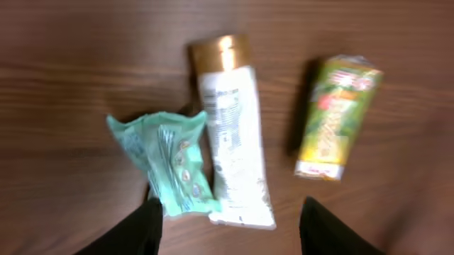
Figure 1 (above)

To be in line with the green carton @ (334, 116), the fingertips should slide 4.4in right.
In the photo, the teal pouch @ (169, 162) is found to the left of the gripper.
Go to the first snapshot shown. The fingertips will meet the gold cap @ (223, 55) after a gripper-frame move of 0.1in left, 1.8in up and 4.6in forward.
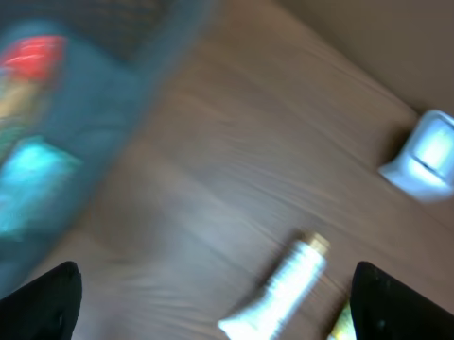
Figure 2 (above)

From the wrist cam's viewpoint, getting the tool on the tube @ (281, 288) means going down.
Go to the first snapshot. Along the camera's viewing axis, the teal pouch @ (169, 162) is 7.0in out.
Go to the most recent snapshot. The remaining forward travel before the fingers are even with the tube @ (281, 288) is 11.4in.
